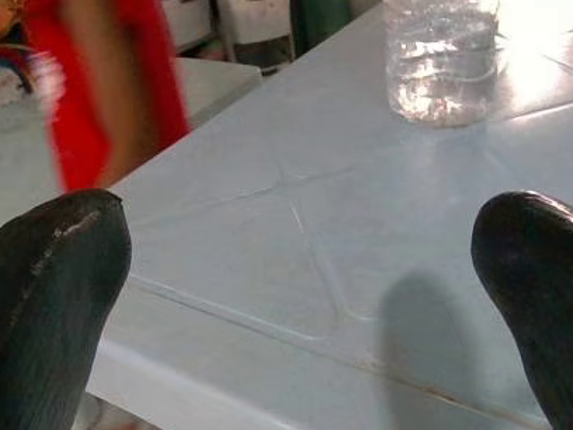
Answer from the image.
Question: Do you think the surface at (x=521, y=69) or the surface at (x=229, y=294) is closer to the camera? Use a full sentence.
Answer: Of the surface at (x=229, y=294) and the surface at (x=521, y=69), the one nearer the lens is the surface at (x=229, y=294).

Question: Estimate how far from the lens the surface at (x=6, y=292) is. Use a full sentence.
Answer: From the look of it, the surface at (x=6, y=292) is 6.6 cm from the camera.

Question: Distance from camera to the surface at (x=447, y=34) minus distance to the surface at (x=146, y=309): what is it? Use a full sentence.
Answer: Taking the surface at (x=146, y=309) as the reference, the surface at (x=447, y=34) is farther away by 8.1 cm.

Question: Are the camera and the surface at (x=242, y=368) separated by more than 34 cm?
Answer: no

